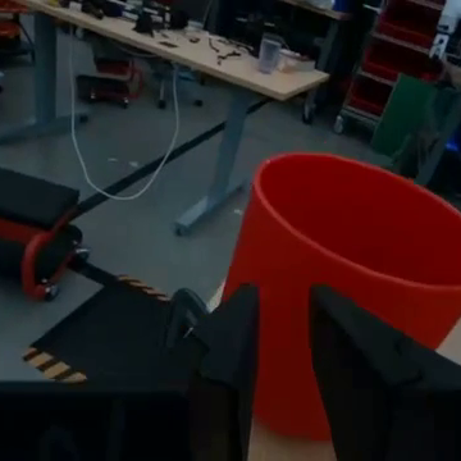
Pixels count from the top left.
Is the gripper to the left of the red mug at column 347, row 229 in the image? yes
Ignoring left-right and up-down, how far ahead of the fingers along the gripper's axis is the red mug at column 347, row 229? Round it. around 9 centimeters
